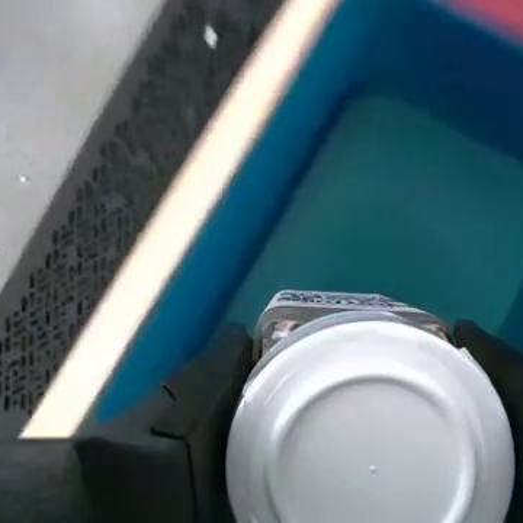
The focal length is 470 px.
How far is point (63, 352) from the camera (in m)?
0.489
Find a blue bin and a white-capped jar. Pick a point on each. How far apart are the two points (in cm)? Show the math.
Blue bin: at (445, 218), depth ≈ 21.0 cm
White-capped jar: at (369, 427), depth ≈ 7.3 cm
Difference in the image plane ≈ 7.1 cm
Depth difference = 21.0 − 7.3 = 13.7 cm
Straight-line distance = √(difference in the image plane² + depth difference²) = √(7.1² + 13.7²) = 15.4 cm
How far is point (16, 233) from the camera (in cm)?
111.7
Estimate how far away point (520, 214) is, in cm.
20.8
